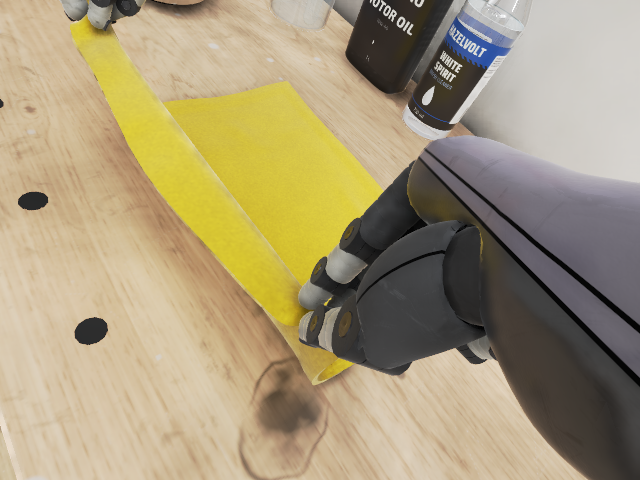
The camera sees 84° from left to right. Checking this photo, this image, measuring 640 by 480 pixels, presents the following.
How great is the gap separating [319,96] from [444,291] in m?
0.460

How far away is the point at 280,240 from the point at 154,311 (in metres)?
0.117

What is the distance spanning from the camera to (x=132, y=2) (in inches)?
10.29

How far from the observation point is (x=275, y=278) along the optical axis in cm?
18.3

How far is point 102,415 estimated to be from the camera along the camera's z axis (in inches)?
8.17

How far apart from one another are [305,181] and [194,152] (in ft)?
0.533

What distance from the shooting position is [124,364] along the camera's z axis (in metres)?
0.226

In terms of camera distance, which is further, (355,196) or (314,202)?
(355,196)

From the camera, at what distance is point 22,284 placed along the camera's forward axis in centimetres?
23.5

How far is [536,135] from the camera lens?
1.676 feet

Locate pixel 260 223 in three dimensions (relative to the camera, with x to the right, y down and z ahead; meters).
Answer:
(-0.054, -0.015, 0.322)

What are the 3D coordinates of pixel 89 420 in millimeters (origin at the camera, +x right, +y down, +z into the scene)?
(-133, 104, 204)

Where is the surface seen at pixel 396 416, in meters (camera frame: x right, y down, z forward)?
(0.057, 0.131, 0.262)

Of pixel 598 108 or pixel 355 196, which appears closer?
pixel 355 196

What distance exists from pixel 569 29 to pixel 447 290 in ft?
1.771

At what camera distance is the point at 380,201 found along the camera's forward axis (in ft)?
0.447

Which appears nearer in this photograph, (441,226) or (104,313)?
(441,226)

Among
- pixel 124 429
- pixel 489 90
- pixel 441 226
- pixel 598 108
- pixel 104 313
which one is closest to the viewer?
pixel 441 226

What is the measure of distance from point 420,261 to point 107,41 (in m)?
0.292

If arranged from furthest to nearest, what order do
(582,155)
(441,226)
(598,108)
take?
(582,155), (598,108), (441,226)

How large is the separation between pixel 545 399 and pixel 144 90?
27.3cm

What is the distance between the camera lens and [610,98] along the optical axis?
436 mm

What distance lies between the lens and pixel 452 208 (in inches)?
3.40
